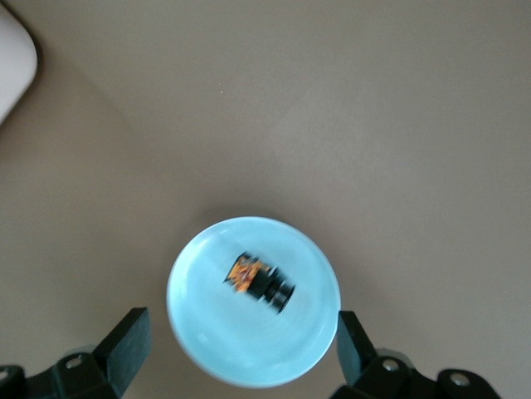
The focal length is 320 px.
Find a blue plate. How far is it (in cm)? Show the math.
Location: (250, 345)
Edge pixels: (167, 302), (339, 302)
Size in pixels = 339 - 167 = 172 px
Physical size ≈ 18.4 cm
Depth = focal length · physical size / size in pixels = 320 · 18.4 / 172 = 34.2 cm
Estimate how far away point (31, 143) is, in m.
0.376
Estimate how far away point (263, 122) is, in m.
0.344
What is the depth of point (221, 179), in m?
0.353
